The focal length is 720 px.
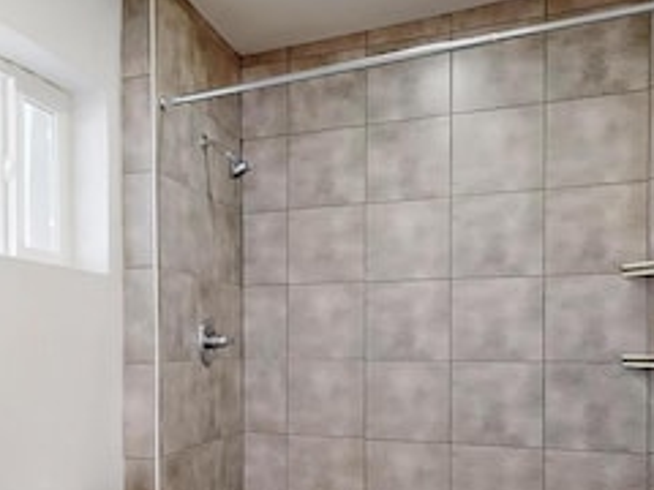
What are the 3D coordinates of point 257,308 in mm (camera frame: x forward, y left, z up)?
(3013, 306, -285)

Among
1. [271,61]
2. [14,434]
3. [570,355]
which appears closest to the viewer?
[14,434]

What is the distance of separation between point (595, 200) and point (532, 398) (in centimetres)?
75

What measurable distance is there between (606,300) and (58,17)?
6.67 ft

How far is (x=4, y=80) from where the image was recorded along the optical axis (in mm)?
2022

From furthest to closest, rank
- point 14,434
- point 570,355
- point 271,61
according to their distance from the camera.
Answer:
point 271,61
point 570,355
point 14,434

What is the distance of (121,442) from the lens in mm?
2214

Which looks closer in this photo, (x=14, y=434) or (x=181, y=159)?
(x=14, y=434)

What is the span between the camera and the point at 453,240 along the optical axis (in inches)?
112

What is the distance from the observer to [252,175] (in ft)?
10.1

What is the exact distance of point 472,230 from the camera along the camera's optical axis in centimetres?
282

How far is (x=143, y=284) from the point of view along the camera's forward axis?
7.52 ft

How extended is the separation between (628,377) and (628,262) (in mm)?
403

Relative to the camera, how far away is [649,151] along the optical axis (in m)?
2.69

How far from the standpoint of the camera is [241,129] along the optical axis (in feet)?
10.2

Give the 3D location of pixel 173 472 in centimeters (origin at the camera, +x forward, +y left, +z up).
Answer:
(229, 52, -77)

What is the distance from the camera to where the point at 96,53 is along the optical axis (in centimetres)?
226

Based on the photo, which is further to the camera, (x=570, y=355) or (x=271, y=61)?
(x=271, y=61)

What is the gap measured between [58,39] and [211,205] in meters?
0.88

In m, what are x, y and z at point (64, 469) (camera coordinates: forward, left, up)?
(1.90, 0.75, -0.64)

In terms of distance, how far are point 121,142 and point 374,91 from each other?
1.11m

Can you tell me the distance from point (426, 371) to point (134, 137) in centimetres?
139

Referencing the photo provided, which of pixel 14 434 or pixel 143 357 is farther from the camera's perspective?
pixel 143 357
